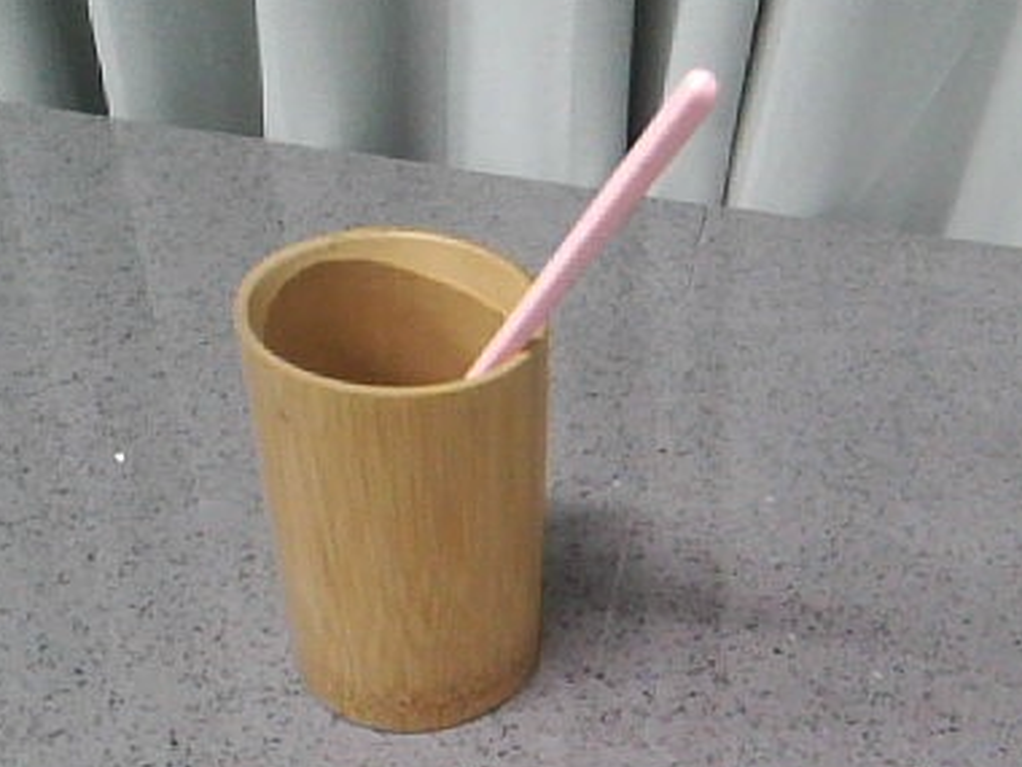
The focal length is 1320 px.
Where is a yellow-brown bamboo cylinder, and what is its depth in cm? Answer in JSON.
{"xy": [399, 466], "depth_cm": 33.2}
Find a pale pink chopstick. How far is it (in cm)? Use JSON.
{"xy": [687, 103], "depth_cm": 27.1}
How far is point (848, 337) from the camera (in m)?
0.596
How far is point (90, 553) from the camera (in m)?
0.452
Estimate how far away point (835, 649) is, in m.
0.450
